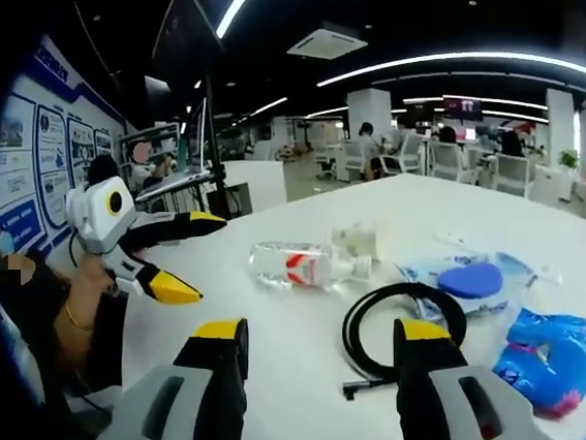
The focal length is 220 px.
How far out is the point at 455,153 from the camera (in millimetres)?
1840

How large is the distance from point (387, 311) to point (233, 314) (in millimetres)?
200

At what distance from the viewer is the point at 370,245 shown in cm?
31.3

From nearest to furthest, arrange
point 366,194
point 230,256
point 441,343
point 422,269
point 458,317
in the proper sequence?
point 441,343
point 458,317
point 422,269
point 230,256
point 366,194

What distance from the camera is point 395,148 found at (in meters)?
2.75

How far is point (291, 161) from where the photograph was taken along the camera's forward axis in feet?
16.37

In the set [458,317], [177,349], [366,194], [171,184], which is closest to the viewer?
[458,317]

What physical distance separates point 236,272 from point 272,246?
0.10 m

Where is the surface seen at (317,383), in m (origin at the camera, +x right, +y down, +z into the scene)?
(0.019, 0.153, 0.162)

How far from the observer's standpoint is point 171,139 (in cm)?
392.6

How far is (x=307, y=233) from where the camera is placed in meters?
0.48

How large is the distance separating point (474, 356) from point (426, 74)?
547.9cm

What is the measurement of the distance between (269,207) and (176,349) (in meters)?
1.96

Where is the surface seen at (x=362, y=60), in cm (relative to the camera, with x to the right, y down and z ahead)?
(132.0, -333.0, 347.9)

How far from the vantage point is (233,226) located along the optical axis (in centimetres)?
58.0

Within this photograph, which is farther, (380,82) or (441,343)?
(380,82)

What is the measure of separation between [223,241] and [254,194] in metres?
1.59

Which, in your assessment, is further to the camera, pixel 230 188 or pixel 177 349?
pixel 230 188

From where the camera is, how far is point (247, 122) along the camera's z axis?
513.4cm

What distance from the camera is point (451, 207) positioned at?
518 mm

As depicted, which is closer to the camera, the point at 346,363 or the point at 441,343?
the point at 441,343

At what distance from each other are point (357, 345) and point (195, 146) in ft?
2.61

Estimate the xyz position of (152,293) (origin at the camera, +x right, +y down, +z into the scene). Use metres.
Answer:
(-0.133, 0.067, 0.165)
